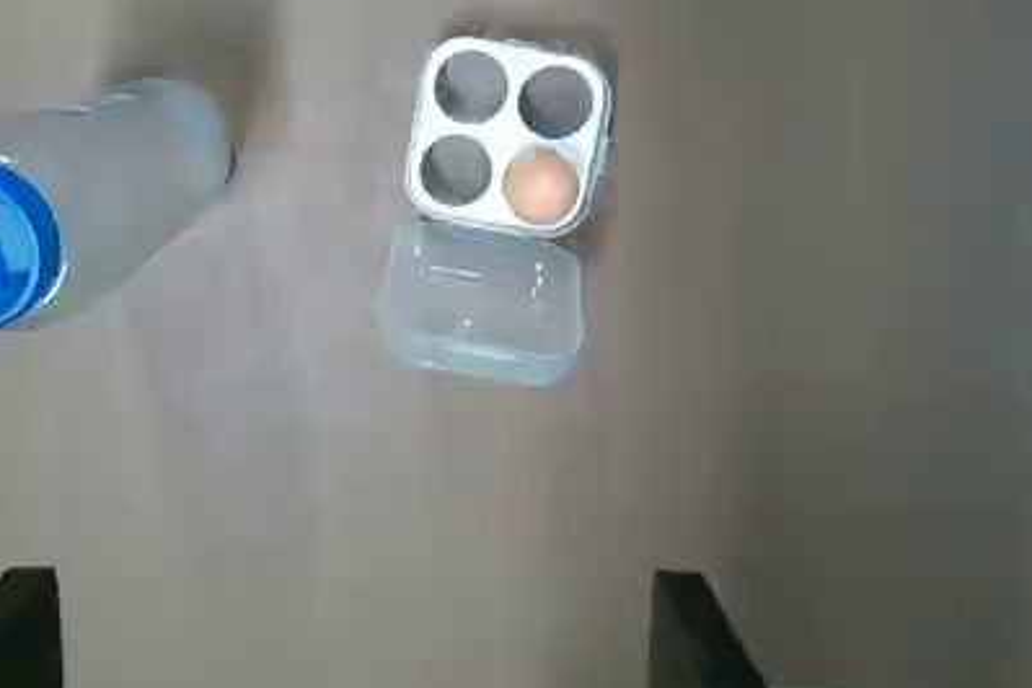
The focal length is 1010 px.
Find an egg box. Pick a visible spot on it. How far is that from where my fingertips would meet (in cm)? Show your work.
Where the fingertips would meet: pixel (362, 585), depth ≈ 15.6 cm
Egg box: pixel (474, 102), depth ≈ 56.7 cm
Forward = object depth - fingertip depth = 56.7 - 15.6 = 41.1 cm
Right of the fingertips ≈ 4.1 cm
Down from the fingertips ≈ -14.0 cm
Distance = √(forward² + right² + down²) = √(41.1² + 4.1² + (-14.0)²) = 43.6 cm
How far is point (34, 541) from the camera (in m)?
0.667
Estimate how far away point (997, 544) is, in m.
0.632
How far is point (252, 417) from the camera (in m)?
0.637
